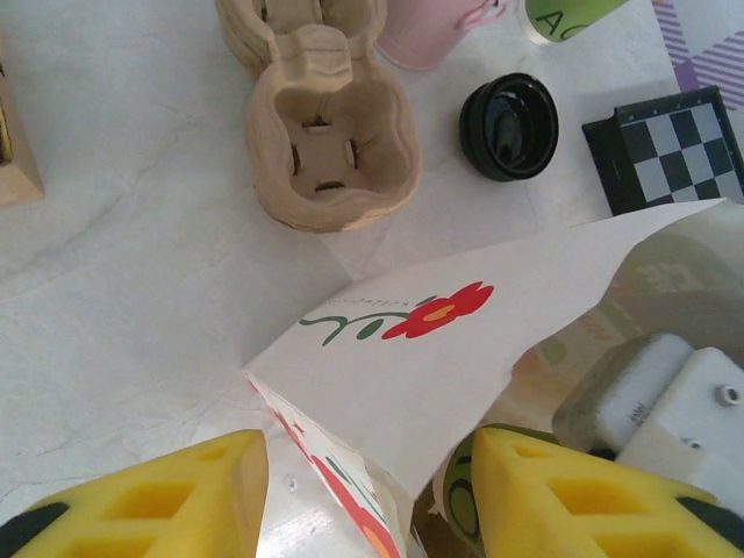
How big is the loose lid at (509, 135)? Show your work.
Real size ≈ 8.8 cm
Edge pixels: (509, 74), (509, 180)
Size in pixels = 180 - 74 = 106 px
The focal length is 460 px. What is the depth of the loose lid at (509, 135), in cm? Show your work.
Distance = focal length × real size / size in pixels = 460 × 8.8 / 106 = 38.2 cm
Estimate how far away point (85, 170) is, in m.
0.303
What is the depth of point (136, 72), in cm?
32.3
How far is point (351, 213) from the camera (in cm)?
28.4
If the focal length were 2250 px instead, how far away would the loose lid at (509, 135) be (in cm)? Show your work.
Distance = focal length × real size / size in pixels = 2250 × 8.8 / 106 = 186.8 cm
